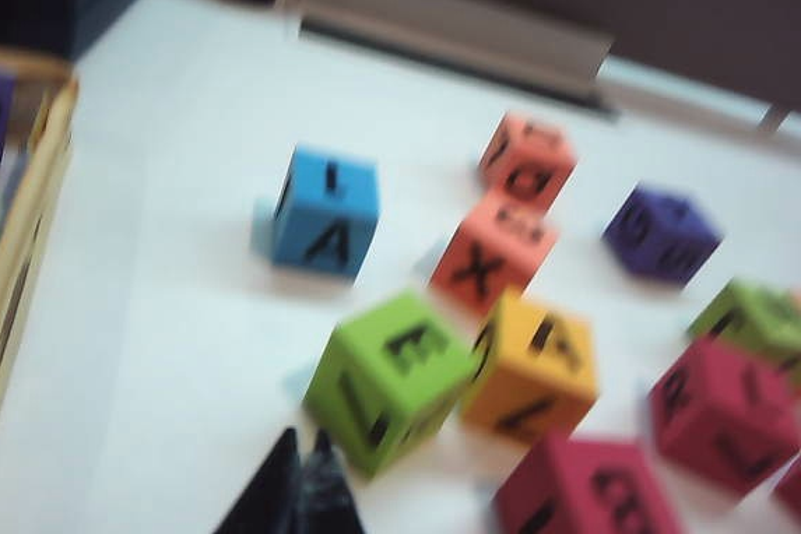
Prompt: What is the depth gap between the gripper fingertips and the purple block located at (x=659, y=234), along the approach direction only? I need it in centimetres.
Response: 32.3 cm

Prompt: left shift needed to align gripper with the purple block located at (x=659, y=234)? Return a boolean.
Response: False

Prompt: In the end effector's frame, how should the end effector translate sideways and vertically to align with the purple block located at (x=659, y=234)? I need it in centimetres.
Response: Right by 21.5 cm; down by 16.2 cm

